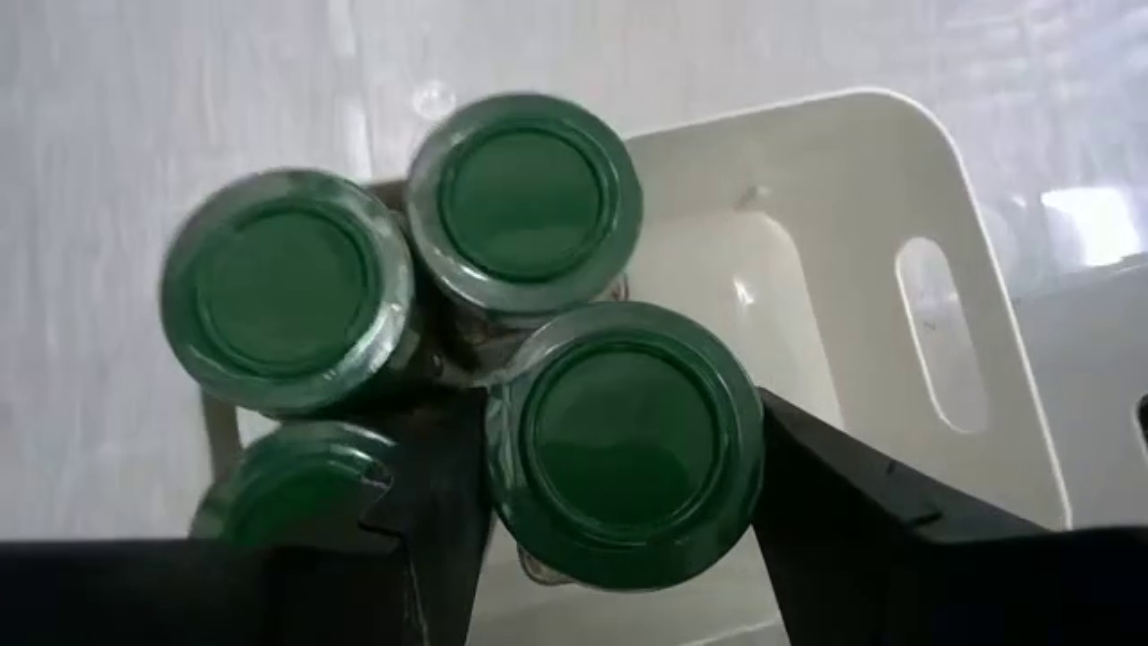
Suppose the robot picks up the lid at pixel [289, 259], then the green-lidded spice jar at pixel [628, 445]. Which way does its hand move between the picks, right or left?

Right.

To reach the lid from the image centre, should the gripper move towards or away from the image's right edge?

Away from.

